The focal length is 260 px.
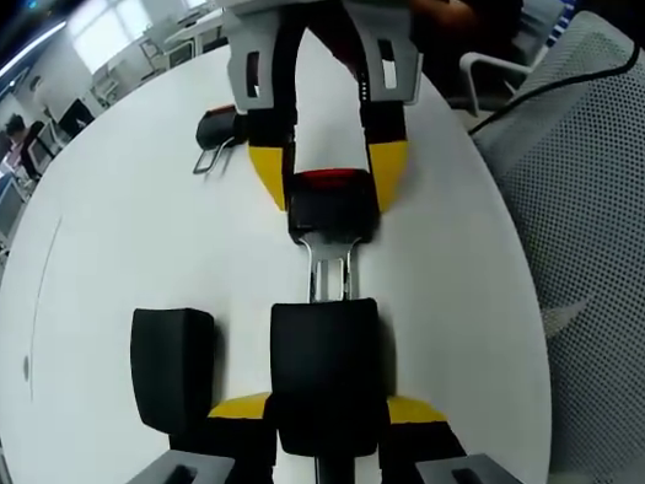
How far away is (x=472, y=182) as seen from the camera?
16.4 cm

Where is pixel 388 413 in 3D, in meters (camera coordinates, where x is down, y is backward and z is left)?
(0.067, -0.083, -0.026)

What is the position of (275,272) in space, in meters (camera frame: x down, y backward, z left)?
(0.018, -0.152, 0.028)

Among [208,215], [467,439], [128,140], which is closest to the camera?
[467,439]

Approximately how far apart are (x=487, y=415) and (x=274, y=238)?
0.17m

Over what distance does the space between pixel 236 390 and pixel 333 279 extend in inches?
3.35

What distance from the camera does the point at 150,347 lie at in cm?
11.0

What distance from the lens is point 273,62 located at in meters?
0.12

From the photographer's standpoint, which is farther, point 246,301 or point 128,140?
point 128,140

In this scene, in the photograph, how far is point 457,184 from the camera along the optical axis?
0.17 m

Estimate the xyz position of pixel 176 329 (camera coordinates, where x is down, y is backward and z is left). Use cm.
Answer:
(4.4, -11.3, 7.6)

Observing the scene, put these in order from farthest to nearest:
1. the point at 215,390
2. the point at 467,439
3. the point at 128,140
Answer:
the point at 128,140
the point at 215,390
the point at 467,439

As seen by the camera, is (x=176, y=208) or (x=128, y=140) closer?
(x=176, y=208)

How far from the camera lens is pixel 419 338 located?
0.12 meters

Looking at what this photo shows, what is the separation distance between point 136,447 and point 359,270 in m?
0.21

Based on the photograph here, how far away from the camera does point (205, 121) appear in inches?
8.28

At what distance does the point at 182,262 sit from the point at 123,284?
0.219 feet

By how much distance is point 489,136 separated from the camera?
0.609ft

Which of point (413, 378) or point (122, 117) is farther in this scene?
point (122, 117)

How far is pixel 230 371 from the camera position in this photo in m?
0.13

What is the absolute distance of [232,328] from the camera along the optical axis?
139 millimetres

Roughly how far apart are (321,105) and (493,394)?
265mm

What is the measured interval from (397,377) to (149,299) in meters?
0.17
